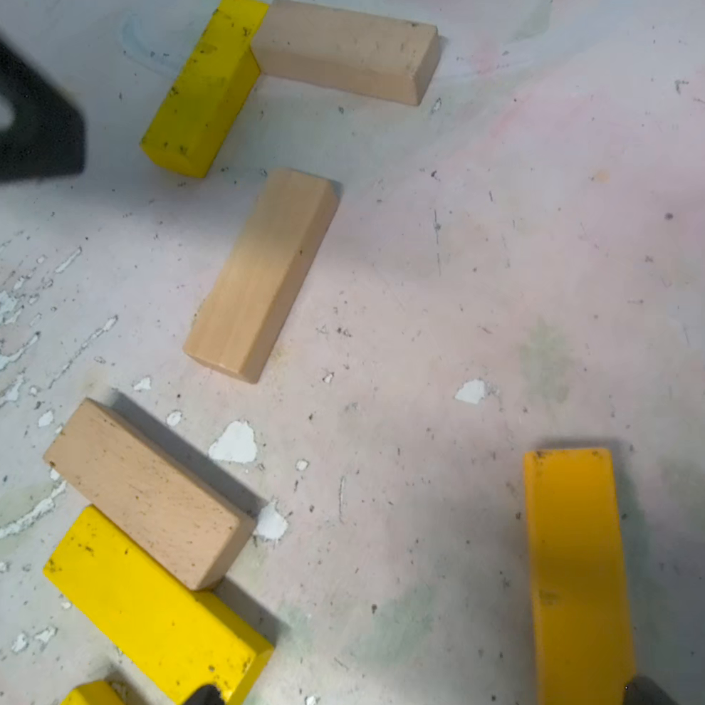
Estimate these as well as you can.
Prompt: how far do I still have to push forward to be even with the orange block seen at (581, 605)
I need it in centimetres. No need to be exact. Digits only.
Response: 5

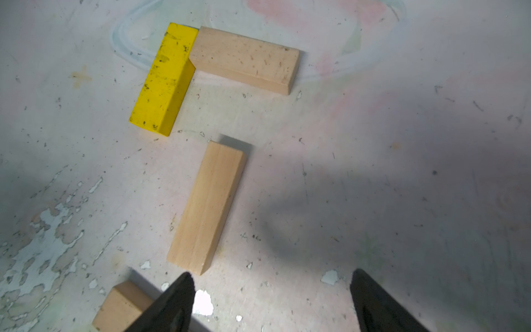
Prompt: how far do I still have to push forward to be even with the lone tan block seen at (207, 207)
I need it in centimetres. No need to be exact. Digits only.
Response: 6

